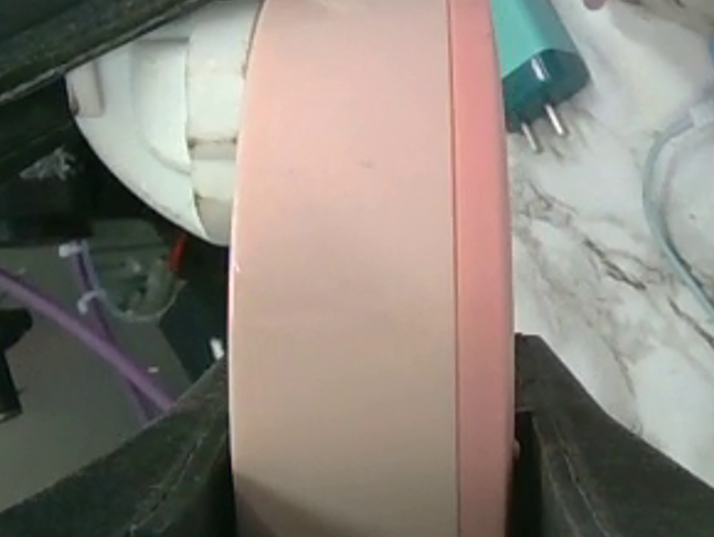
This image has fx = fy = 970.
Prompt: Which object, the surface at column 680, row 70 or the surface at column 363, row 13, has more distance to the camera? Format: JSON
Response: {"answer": "surface at column 680, row 70"}

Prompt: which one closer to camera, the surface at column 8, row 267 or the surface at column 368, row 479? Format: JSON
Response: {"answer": "surface at column 368, row 479"}

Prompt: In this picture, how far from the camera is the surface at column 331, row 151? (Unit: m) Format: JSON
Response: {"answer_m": 0.099}

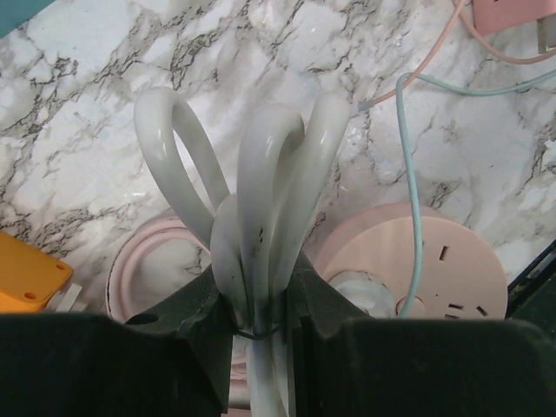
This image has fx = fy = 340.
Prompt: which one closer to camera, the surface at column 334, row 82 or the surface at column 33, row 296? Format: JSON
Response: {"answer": "surface at column 33, row 296"}

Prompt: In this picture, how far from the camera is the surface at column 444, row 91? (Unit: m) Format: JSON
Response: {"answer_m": 0.234}

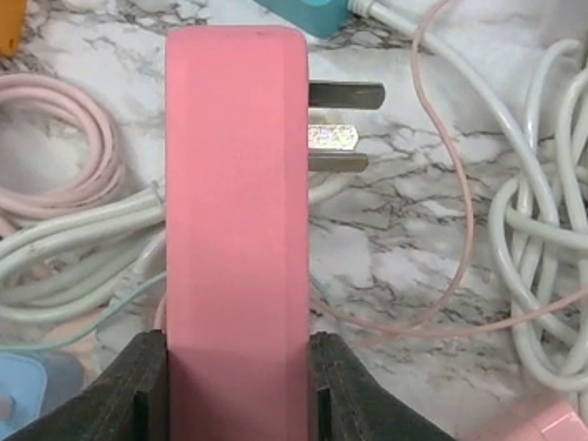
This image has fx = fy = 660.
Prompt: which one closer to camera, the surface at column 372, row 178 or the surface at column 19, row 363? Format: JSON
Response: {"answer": "surface at column 19, row 363"}

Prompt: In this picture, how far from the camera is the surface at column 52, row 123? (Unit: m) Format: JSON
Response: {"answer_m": 0.365}

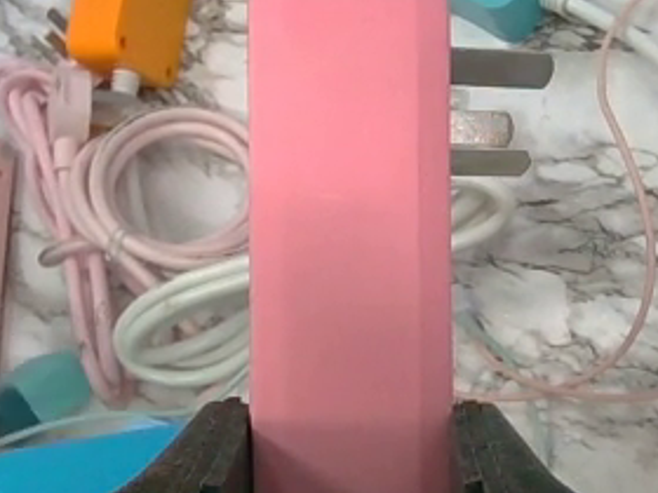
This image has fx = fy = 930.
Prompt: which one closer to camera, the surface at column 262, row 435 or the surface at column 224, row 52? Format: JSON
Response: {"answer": "surface at column 262, row 435"}

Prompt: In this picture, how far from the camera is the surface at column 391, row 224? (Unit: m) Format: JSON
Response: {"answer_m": 0.132}

